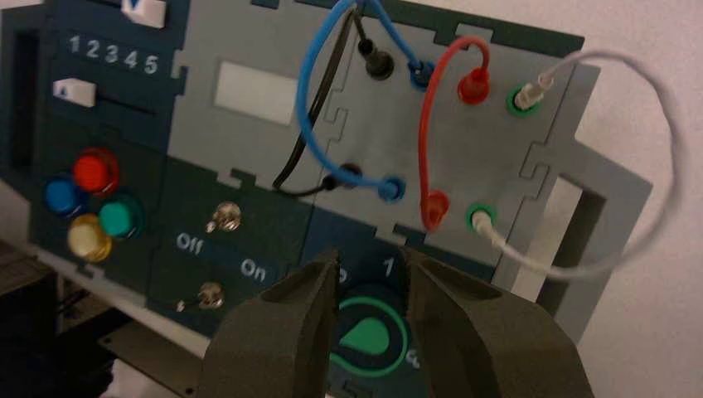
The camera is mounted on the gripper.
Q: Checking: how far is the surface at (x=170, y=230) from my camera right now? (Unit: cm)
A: 22.4 cm
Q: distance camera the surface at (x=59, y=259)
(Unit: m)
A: 0.259 m
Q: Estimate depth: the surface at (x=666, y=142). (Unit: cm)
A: 22.0 cm
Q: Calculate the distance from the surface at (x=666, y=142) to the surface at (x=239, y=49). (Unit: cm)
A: 26.5 cm
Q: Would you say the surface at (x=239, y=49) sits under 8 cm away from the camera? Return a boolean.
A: false
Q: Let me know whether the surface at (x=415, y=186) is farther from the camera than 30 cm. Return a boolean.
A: false
